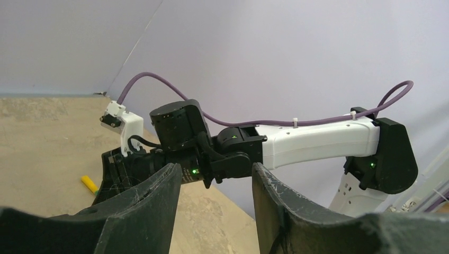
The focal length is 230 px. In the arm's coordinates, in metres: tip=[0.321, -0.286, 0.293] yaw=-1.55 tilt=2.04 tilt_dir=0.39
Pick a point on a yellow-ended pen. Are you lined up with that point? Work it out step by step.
Yellow-ended pen: pixel (86, 180)
Going straight down, the gripper lands: below the image
Gap right in the image ≈ -0.128 m
Gap up in the image ≈ 0.253 m
Image right, in the arm's axes = (cos(yaw), sin(yaw)) = (cos(-1.55), sin(-1.55)) = (0.021, -1.000)
Image up, in the arm's axes = (-sin(yaw), cos(yaw)) = (1.000, 0.021)
Move = gap right × image right + gap up × image up = -0.128 × (0.021, -1.000) + 0.253 × (1.000, 0.021) = (0.250, 0.133) m
Target = tip + move = (0.321, -0.286) + (0.250, 0.133) = (0.571, -0.153) m
Length of the move = √(0.250² + 0.133²) = 0.283 m
Lined up (within 0.02 m)? 0.283 ≥ 0.02, so no
